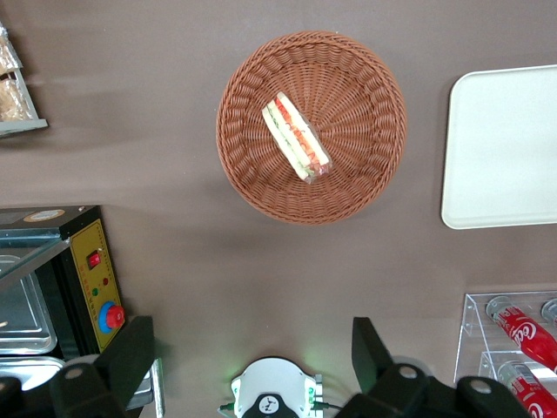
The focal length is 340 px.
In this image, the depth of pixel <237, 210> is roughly 62.5 centimeters.
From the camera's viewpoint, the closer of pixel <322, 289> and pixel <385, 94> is pixel <385, 94>.
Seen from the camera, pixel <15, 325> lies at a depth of 60.3 centimeters.
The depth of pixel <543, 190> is 58.9 centimeters.
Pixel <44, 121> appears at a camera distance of 57.3 centimeters.
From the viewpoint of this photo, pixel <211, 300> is 69.3 centimeters away.
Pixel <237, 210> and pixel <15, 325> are 44.7 centimeters apart.
